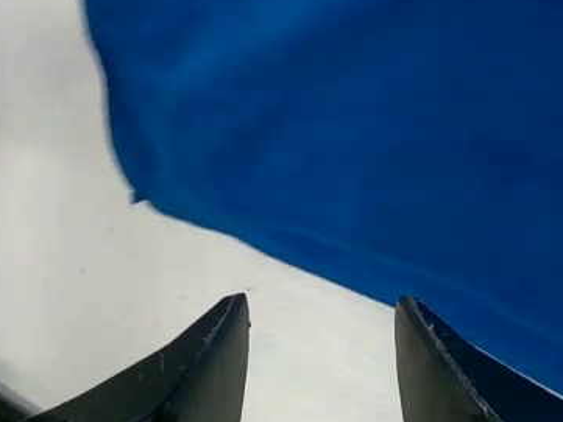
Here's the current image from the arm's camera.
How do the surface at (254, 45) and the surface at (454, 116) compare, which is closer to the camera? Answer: surface at (454, 116)
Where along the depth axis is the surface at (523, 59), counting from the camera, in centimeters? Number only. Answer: 21.4
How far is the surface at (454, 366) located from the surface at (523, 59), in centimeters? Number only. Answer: 15.4
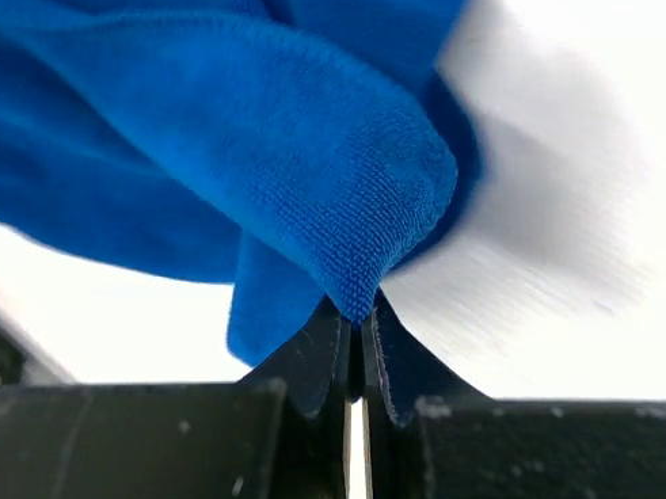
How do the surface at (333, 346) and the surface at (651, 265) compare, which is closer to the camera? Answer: surface at (333, 346)
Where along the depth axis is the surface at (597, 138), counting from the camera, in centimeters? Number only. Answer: 17.5
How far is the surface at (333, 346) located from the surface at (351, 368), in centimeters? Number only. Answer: 0.6
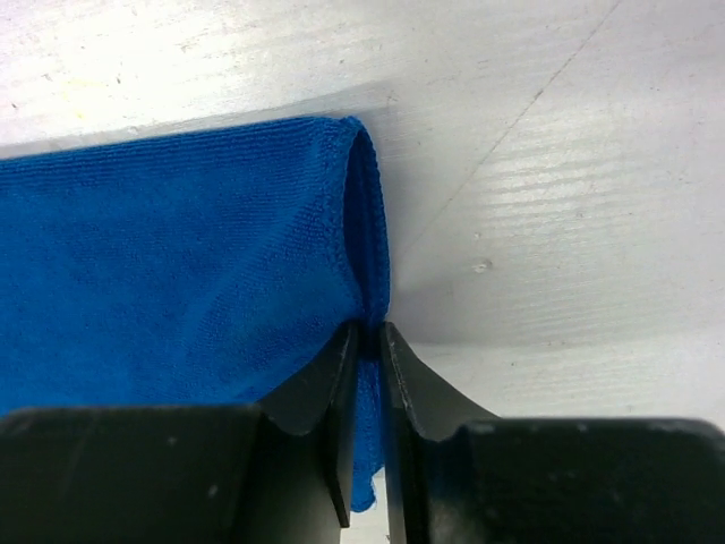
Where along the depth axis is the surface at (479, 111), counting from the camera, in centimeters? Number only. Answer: 11.6
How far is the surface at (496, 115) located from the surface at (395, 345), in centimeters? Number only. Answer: 6.7
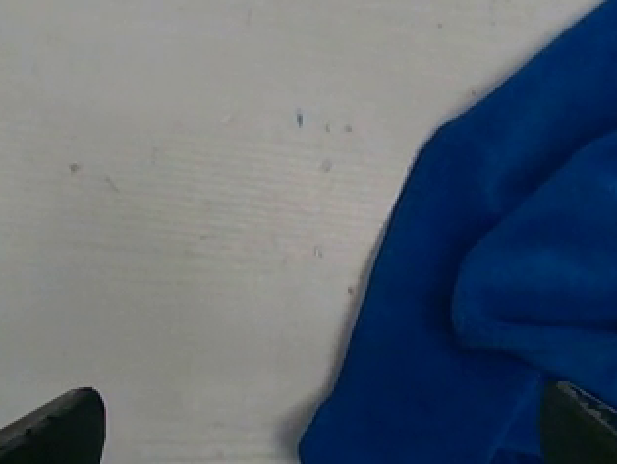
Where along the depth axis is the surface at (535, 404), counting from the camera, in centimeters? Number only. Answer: 26.3
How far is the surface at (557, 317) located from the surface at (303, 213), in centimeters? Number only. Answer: 9.4
